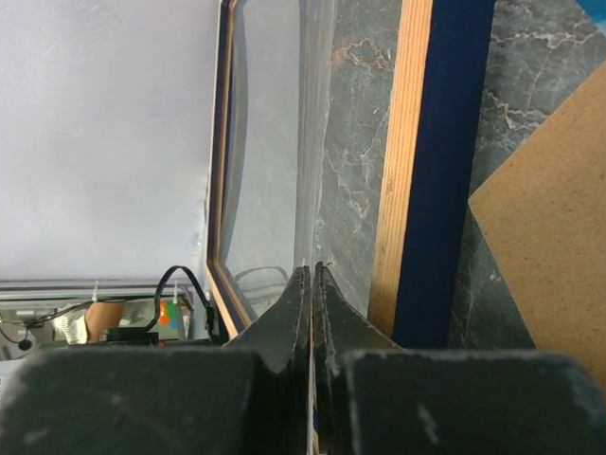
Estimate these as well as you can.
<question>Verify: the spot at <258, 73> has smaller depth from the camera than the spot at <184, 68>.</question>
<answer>Yes</answer>
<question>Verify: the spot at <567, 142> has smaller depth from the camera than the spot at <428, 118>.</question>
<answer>Yes</answer>
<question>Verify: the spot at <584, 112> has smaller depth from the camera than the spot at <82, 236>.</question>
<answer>Yes</answer>
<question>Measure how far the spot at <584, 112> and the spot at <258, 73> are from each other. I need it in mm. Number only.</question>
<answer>314</answer>
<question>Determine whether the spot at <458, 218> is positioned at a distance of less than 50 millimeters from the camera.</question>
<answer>No</answer>
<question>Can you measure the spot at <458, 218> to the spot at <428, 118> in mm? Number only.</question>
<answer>29</answer>
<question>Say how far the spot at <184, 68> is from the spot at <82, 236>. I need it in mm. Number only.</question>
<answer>349</answer>
